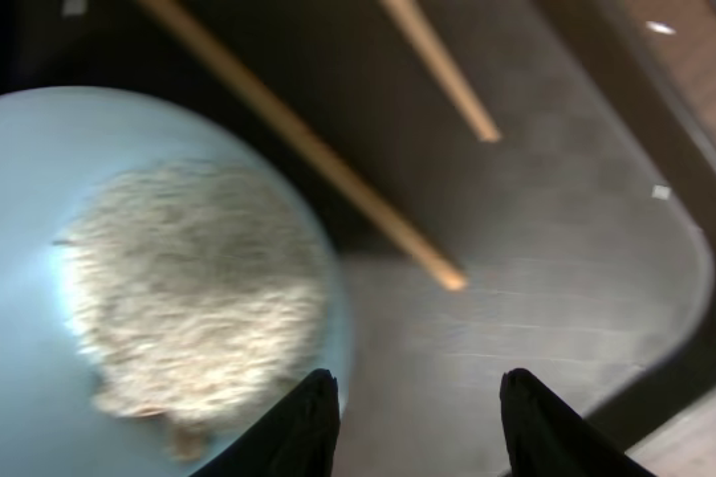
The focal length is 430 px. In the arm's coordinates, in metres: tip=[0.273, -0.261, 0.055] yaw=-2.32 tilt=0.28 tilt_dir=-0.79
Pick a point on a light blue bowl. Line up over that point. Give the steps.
Light blue bowl: at (72, 134)
Where the gripper would land: (410, 302)
Error right in the picture ≈ -0.094 m
Error up in the picture ≈ 0.057 m
Picture right, in the arm's axes = (cos(yaw), sin(yaw)) = (cos(-2.32), sin(-2.32)) = (-0.681, -0.732)
Picture up, in the arm's axes = (-sin(yaw), cos(yaw)) = (0.732, -0.681)
Move = error right · picture right + error up · picture up = -0.094 · (-0.681, -0.732) + 0.057 · (0.732, -0.681) = (0.106, 0.030) m
Target = tip + move = (0.273, -0.261) + (0.106, 0.030) = (0.379, -0.231) m
Distance to move = √(0.106² + 0.030²) = 0.110 m
Lined up before moving (within 0.02 m)? 0.110 ≥ 0.02, so no
